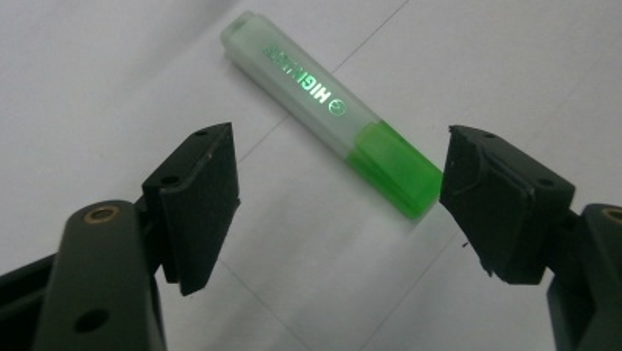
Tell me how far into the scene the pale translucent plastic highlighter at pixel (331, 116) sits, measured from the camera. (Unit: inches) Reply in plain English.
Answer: The pale translucent plastic highlighter at pixel (331, 116) is at a depth of 5.8 in.
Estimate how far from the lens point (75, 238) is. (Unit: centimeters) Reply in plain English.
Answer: From where the picture was taken, point (75, 238) is about 6.8 cm away.
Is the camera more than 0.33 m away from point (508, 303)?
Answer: Nope.
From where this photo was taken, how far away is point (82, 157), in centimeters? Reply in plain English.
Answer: Point (82, 157) has a depth from the camera of 15.5 cm.
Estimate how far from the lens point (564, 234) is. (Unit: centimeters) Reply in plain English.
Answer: Point (564, 234) appears at a camera distance of 7.2 cm.
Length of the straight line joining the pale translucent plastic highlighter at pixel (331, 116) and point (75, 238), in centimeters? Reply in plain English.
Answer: As the crow flies, the pale translucent plastic highlighter at pixel (331, 116) to point (75, 238) is 10.4 cm.
